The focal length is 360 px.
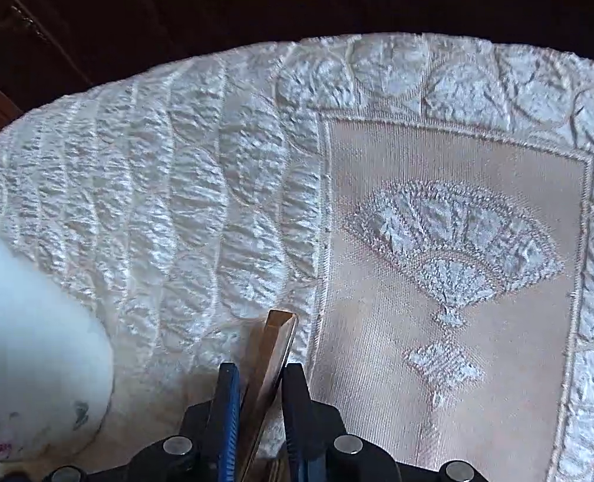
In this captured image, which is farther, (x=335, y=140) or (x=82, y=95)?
(x=82, y=95)

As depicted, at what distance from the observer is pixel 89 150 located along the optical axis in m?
0.174

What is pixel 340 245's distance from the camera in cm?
13.3

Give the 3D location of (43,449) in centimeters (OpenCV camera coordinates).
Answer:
(-10.9, 8.9, 11.0)

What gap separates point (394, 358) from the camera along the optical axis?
4.56 inches

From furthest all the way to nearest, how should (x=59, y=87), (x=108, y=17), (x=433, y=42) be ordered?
(x=59, y=87) > (x=108, y=17) > (x=433, y=42)

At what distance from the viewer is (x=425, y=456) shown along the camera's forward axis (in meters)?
0.098

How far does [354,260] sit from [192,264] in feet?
0.226

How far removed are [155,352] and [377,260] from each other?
0.331ft

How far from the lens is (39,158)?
0.189m

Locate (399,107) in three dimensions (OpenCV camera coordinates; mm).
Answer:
(37, -48, 120)

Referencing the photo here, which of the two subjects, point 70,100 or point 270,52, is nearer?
point 270,52

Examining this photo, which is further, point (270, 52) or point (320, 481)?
point (270, 52)

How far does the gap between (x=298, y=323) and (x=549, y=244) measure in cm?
9.6

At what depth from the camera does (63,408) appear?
0.114 metres

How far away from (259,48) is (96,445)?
0.202 metres

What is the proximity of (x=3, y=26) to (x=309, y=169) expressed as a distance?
107.0cm

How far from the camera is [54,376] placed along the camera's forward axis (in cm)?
11.1

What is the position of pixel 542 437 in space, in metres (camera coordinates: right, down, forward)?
(0.085, 0.061, 0.088)

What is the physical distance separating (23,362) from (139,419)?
60 mm

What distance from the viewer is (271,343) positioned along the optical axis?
115mm

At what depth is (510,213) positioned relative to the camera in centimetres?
11.0

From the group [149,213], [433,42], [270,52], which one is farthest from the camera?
[149,213]
